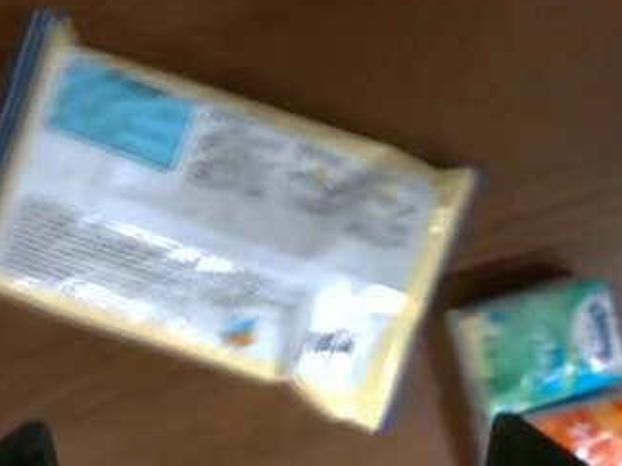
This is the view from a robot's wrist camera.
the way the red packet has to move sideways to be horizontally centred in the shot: left.
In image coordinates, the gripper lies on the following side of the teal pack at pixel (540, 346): left.
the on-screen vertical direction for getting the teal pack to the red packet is down
